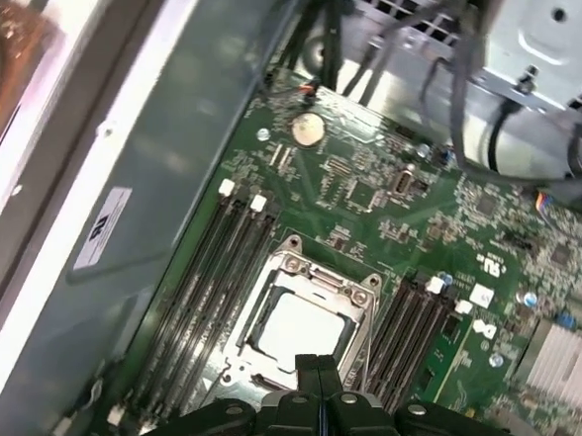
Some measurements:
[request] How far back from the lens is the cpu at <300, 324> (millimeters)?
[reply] 236 millimeters.
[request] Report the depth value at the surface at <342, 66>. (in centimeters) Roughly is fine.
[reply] 26 centimeters.
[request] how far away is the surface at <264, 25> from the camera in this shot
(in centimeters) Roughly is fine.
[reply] 20 centimeters.
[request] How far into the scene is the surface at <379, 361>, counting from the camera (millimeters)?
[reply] 242 millimeters.
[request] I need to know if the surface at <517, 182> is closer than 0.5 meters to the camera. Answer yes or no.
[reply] Yes.
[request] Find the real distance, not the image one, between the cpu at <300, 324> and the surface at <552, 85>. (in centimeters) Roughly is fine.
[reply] 18 centimeters.
